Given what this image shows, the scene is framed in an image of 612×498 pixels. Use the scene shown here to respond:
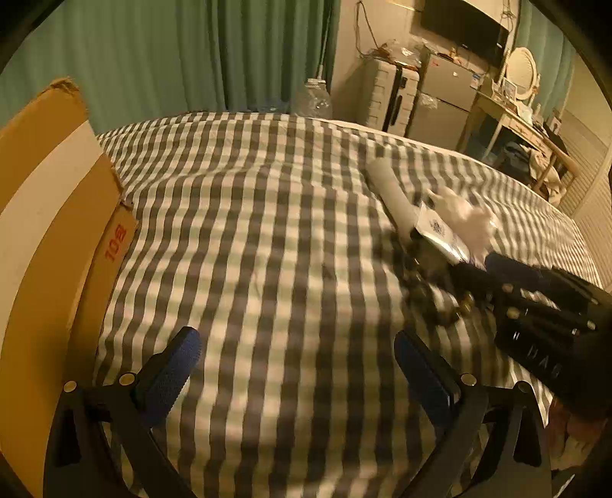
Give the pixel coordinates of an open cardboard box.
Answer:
(46,214)

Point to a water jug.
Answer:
[315,100]

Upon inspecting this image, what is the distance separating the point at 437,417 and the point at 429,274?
109mm

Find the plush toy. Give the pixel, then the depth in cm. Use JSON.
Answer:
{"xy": [466, 218], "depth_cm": 14.8}

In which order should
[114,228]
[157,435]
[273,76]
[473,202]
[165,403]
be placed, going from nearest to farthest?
1. [165,403]
2. [157,435]
3. [114,228]
4. [473,202]
5. [273,76]

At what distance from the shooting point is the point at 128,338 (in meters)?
0.115

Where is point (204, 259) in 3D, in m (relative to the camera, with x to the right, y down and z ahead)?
(-0.061, -0.001, 0.147)

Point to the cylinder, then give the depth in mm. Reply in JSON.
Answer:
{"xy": [389, 191], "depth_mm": 181}

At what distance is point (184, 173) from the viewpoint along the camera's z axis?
188mm

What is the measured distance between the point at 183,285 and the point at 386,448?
0.153m

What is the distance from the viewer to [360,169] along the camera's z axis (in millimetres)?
202

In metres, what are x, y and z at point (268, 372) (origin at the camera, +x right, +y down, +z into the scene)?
(-0.015, 0.058, 0.114)

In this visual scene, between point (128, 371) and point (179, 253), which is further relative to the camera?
point (179, 253)

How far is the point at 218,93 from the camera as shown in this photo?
1.360 meters

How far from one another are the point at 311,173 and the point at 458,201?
0.414 feet

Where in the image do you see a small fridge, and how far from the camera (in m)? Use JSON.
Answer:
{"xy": [443, 100], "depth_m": 0.923}

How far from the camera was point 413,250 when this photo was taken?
5.98 inches

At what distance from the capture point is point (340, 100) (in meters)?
1.359

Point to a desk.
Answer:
(516, 122)

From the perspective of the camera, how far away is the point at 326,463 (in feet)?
0.282

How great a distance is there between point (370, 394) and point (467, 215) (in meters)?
0.148

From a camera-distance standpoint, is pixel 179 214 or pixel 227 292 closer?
pixel 227 292

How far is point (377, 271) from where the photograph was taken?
5.76 inches
